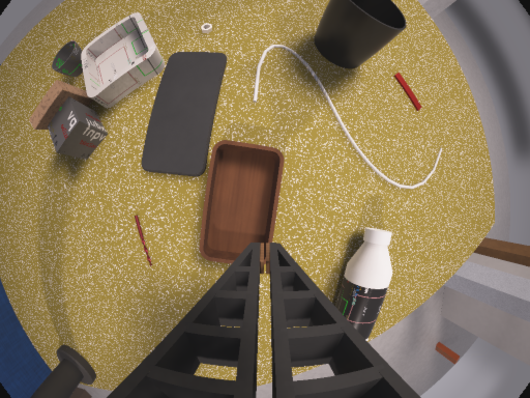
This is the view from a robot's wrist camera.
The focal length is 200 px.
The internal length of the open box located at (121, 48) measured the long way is 0.088 meters.
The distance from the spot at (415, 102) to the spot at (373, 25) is 0.162 meters.
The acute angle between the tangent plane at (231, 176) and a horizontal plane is 0 degrees.
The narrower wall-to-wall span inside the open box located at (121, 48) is 0.075 meters.
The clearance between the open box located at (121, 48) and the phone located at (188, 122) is 0.005 meters.
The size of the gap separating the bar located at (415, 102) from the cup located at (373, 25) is 0.056 meters.
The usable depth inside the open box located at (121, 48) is 0.026 meters.
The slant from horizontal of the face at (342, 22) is 89 degrees.
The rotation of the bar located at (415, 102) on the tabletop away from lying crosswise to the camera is 52 degrees.
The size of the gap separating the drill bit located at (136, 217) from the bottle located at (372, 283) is 0.204 meters.
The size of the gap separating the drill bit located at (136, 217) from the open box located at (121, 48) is 0.134 meters.
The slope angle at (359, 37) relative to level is 89 degrees.
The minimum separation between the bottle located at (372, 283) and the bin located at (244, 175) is 0.086 meters.
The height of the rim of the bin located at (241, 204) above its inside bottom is 0.024 meters.
